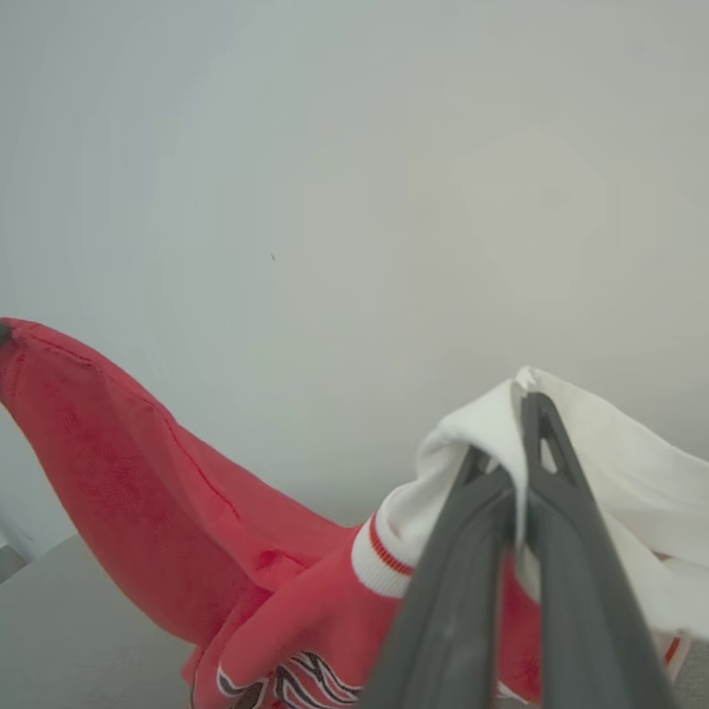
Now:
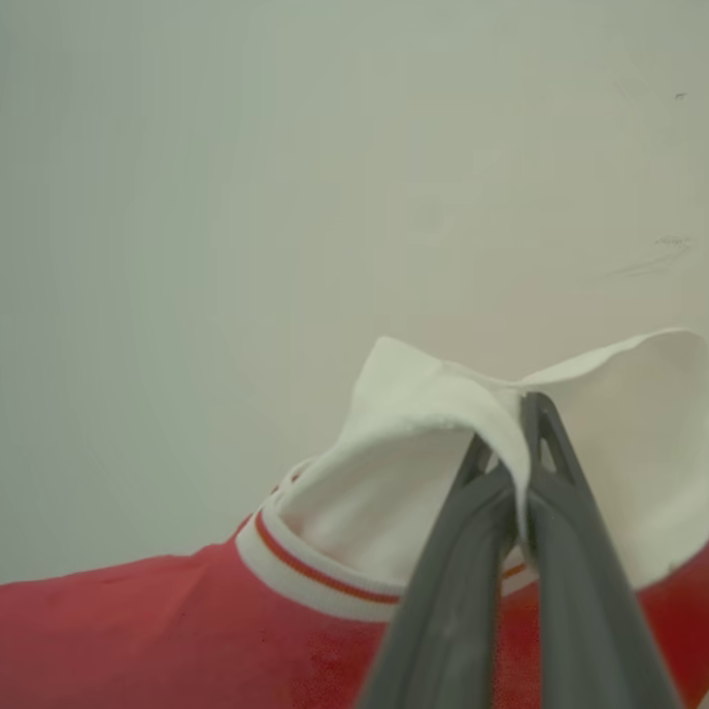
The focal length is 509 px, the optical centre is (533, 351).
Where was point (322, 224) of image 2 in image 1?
out of view
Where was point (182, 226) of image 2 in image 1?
out of view
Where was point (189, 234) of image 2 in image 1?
out of view
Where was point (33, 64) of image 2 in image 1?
out of view
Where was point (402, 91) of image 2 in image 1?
out of view
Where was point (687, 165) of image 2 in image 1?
out of view
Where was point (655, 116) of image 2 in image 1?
out of view
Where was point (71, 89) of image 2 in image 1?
out of view
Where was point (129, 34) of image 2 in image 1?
out of view
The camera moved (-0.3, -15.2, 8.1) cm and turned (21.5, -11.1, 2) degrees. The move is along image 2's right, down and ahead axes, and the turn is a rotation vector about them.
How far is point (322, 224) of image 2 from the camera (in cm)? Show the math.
Same point in image 1: out of view, so can't triangulate
Estimated depth ≈ 44.1 cm
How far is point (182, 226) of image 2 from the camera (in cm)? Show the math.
Same point in image 1: out of view, so can't triangulate
Estimated depth ≈ 44.7 cm
